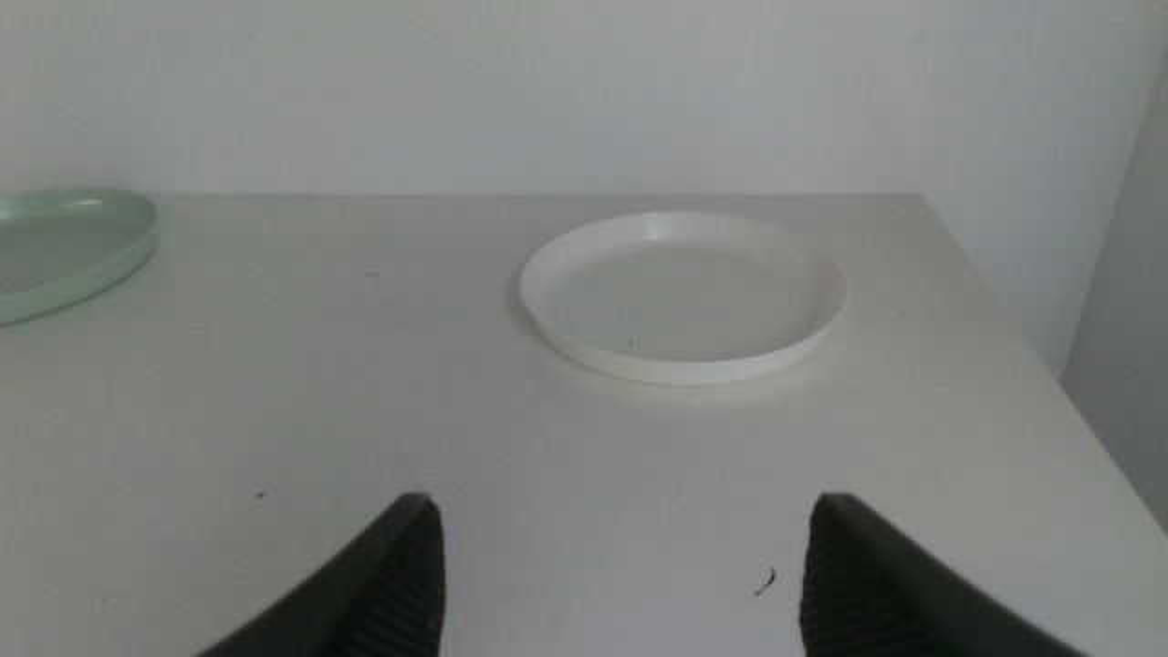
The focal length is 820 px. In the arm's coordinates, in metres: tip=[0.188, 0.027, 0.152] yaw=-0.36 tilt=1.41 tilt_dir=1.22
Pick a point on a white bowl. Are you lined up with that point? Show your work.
White bowl: pixel (681, 298)
Going straight down, the gripper lands: below the picture
Error right in the picture ≈ 0.044 m
Error up in the picture ≈ 0.343 m
Picture right, in the arm's axes = (cos(yaw), sin(yaw)) = (cos(-0.36), sin(-0.36)) = (0.936, -0.352)
Picture up, in the arm's axes = (-sin(yaw), cos(yaw)) = (0.352, 0.936)
Move = error right × picture right + error up × picture up = 0.044 × (0.936, -0.352) + 0.343 × (0.352, 0.936) = (0.162, 0.306) m
Target = tip + move = (0.188, 0.027) + (0.162, 0.306) = (0.350, 0.333) m
Distance to move = √(0.162² + 0.306²) = 0.346 m
Lined up (within 0.02 m)? 0.346 ≥ 0.02, so no
